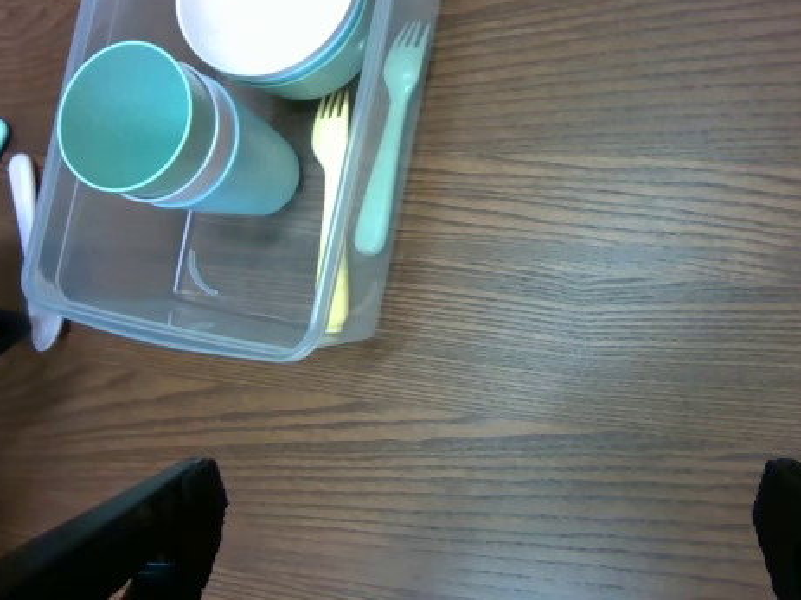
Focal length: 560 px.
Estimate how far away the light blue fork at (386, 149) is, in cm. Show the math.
Actual span ≈ 13.4 cm
Edge pixels: (365, 253), (413, 22)
Apparent span = √((413 - 365)² + (253 - 22)²) = 236 px
Depth = focal length · actual span / apparent span = 560 · 13.4 / 236 = 31.8 cm
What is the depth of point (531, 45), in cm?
36.0
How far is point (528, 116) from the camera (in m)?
0.355
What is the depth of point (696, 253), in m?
0.325
